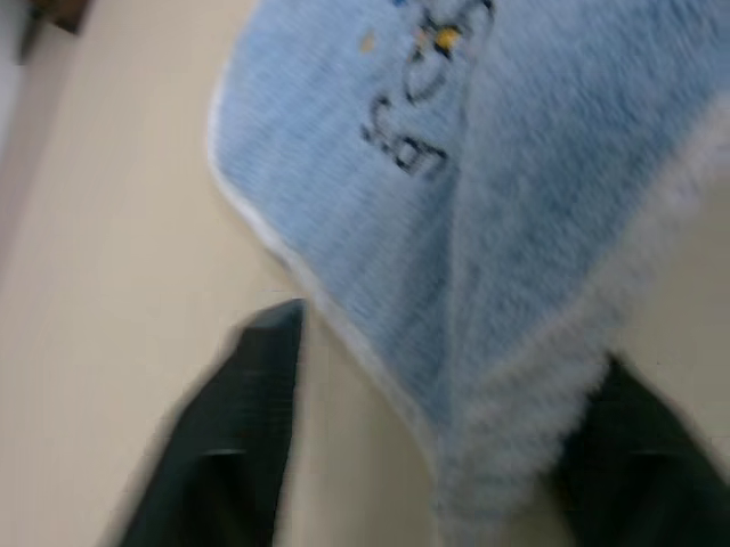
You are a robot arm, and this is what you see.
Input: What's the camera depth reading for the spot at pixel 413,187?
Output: 9.8 cm
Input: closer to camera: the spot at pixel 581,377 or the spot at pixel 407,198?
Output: The spot at pixel 581,377
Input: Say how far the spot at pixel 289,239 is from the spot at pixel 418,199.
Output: 4.5 cm
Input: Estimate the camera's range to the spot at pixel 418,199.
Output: 9.6 cm
